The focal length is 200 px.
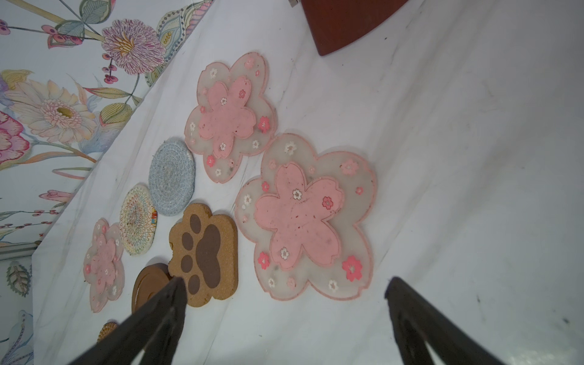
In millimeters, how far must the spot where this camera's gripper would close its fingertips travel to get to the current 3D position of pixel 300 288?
114

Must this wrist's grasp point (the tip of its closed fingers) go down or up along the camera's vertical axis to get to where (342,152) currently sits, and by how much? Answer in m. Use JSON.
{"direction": "up", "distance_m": 0.068}

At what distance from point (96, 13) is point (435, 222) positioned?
0.481m

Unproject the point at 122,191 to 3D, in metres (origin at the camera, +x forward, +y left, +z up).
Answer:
(0.377, 0.299, -0.032)

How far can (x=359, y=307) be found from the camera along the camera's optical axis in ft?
0.553

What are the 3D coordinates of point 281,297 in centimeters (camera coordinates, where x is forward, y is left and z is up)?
(20.3, 0.3, -11.5)

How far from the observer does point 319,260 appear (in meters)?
0.187

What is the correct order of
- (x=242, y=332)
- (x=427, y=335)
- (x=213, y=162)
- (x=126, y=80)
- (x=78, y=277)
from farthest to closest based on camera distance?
(x=78, y=277) > (x=126, y=80) > (x=213, y=162) > (x=242, y=332) > (x=427, y=335)

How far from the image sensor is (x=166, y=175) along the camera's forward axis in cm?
30.5

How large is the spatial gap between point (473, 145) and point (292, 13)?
21.2 cm

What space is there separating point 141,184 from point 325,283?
0.333 m

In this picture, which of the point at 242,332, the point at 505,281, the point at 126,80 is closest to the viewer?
the point at 505,281

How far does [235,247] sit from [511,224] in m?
0.230

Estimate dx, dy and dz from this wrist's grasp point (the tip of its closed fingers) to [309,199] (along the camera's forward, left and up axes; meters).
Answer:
(0.103, -0.026, 0.027)

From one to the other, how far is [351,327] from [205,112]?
0.283m

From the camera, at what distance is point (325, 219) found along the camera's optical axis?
0.189 meters

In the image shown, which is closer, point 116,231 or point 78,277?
point 116,231

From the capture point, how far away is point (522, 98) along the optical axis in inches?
5.28

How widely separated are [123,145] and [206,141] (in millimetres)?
231

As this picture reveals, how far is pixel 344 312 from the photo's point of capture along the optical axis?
0.569ft

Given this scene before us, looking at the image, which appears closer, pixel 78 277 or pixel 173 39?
pixel 173 39

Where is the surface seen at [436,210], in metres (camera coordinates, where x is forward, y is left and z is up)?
(0.150, -0.112, -0.026)

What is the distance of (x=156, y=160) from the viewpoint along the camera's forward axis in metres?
0.320

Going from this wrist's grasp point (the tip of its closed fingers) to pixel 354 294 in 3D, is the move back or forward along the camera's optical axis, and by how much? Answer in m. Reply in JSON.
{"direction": "forward", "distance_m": 0.076}

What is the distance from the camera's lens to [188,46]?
0.320 metres

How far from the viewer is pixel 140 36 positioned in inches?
13.36

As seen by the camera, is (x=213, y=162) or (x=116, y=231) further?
(x=116, y=231)
